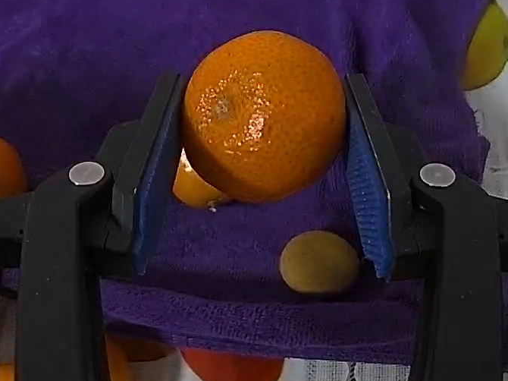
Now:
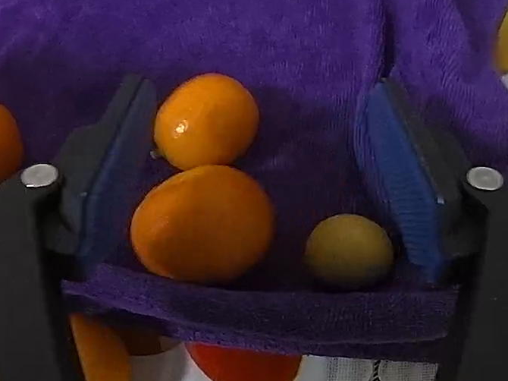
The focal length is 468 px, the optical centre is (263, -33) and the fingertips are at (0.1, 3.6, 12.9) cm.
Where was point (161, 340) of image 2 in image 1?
[160, 346]
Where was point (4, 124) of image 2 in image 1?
[10, 161]
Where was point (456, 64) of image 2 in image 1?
[418, 84]
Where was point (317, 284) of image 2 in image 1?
[292, 293]
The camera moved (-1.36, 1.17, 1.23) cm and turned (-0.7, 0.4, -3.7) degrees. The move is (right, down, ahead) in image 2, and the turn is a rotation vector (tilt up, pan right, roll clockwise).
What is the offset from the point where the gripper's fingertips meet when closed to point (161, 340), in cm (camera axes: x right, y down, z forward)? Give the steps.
Match in image 1: (160, 346)
Lens distortion: too large to triangulate
Depth by eye ≈ 11.2 cm
Right of the camera ≈ -3.2 cm
Down from the camera ≈ 11.9 cm
Offset = (right, down, depth) − fingertips = (-3.2, 11.9, 11.2) − (0.1, 3.6, 12.9) = (-3.3, 8.3, -1.7) cm
Between the fingers? no
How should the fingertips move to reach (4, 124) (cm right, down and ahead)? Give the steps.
Match in image 1: (10, 161)
Lens distortion: too large to triangulate
Depth by eye ≈ 14.8 cm
Right of the camera ≈ -9.6 cm
Down from the camera ≈ 5.9 cm
Offset = (right, down, depth) − fingertips = (-9.6, 5.9, 14.8) − (0.1, 3.6, 12.9) = (-9.7, 2.3, 1.9) cm
Between the fingers? no
